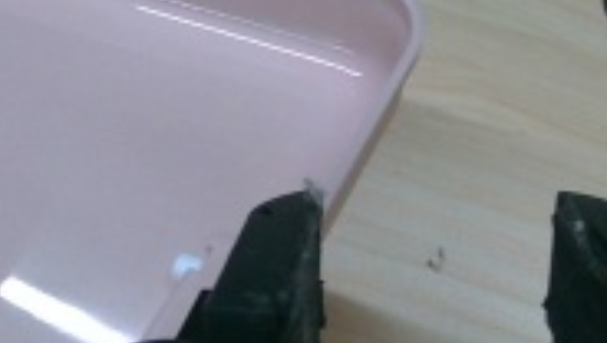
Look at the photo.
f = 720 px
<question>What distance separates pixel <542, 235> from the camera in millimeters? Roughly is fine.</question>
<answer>234 mm</answer>
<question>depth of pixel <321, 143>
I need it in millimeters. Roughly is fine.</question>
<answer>184 mm</answer>
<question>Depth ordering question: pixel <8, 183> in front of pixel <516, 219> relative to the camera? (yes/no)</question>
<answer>yes</answer>
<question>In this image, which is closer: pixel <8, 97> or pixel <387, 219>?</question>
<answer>pixel <8, 97></answer>
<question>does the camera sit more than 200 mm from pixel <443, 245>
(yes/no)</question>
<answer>yes</answer>
